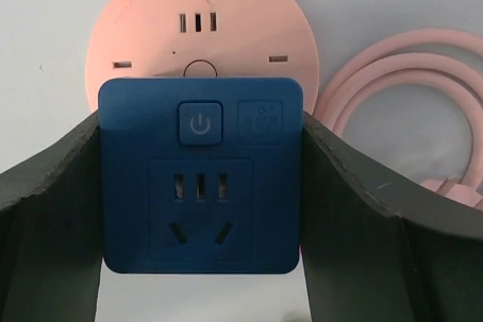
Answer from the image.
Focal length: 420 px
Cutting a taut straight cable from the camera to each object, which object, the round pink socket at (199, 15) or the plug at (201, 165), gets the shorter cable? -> the plug
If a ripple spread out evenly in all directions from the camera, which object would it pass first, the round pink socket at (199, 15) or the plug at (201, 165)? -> the plug
